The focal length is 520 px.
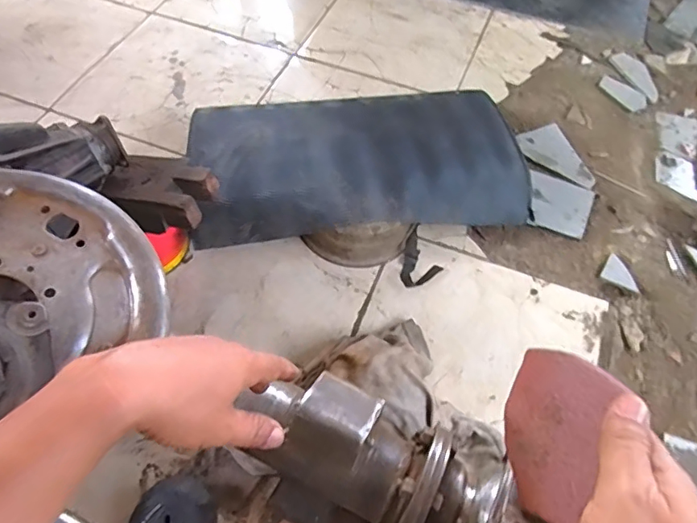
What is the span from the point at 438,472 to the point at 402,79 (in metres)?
0.97

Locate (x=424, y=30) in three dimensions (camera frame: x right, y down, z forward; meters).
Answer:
(0.185, -0.562, 1.260)

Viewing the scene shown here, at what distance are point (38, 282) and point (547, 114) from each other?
3.420 feet

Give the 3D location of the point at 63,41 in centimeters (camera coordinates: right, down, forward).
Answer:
(-64.9, -50.2, 118.3)

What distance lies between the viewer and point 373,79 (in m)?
1.18

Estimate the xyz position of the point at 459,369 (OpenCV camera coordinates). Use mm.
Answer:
(182, 177, 848)

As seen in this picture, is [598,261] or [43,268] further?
[598,261]

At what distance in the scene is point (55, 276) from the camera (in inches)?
19.07

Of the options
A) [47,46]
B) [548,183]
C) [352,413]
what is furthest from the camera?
[47,46]

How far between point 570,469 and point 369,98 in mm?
914

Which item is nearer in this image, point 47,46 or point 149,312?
point 149,312

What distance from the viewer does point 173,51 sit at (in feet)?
3.90

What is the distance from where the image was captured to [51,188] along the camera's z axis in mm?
500

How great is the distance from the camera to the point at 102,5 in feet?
4.08

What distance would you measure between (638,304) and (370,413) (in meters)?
0.68

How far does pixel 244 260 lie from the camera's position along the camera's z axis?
3.036ft

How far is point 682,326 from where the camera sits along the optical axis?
88.6cm

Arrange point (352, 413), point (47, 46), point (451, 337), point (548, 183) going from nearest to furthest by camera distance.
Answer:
point (352, 413) → point (451, 337) → point (548, 183) → point (47, 46)

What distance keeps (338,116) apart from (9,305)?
68.0cm

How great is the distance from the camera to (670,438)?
78.1 centimetres

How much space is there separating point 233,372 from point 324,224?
21.64 inches

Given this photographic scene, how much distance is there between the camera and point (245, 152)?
2.907 feet
